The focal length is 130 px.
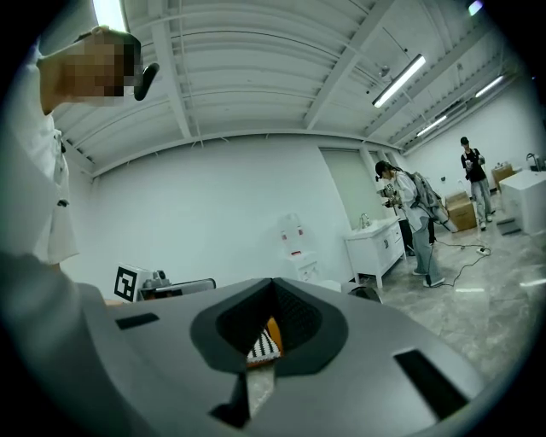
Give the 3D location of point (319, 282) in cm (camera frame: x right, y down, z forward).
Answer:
(49.6, 72.7, 120.5)

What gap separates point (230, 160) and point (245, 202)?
694 millimetres

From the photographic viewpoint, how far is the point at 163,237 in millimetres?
1293

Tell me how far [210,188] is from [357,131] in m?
3.510

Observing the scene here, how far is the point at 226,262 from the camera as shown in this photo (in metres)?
1.415

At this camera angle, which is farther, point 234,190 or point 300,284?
point 234,190

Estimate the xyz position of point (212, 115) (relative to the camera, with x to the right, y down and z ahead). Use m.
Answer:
(-0.839, -1.368, 1.426)

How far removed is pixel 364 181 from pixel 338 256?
79.82 inches

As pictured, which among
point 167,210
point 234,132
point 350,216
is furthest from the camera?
point 350,216

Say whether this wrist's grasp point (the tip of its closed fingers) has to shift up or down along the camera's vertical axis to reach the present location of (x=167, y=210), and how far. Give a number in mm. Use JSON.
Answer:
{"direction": "up", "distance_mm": 97}

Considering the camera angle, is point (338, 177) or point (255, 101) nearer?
point (255, 101)

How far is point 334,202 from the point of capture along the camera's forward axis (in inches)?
78.07

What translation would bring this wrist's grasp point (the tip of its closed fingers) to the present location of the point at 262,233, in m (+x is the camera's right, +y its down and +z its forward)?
(-0.119, 0.194, 1.489)

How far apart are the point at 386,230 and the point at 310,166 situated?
1.585m

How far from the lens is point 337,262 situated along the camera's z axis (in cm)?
174.4

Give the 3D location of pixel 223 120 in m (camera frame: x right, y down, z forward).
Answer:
(-0.716, -1.379, 1.584)

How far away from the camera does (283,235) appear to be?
4.677ft

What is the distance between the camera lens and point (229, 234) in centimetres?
149.9

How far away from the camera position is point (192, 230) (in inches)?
55.32

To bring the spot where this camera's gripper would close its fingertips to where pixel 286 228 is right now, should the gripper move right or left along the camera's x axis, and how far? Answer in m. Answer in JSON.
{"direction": "right", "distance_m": 0.162}

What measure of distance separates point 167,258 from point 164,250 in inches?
4.12

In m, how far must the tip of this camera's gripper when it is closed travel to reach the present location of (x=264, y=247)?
1.501

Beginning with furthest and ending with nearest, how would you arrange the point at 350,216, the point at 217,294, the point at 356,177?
1. the point at 356,177
2. the point at 350,216
3. the point at 217,294

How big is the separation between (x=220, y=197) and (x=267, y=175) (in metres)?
0.728

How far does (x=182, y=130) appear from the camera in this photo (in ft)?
4.179

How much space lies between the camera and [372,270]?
56.43 inches
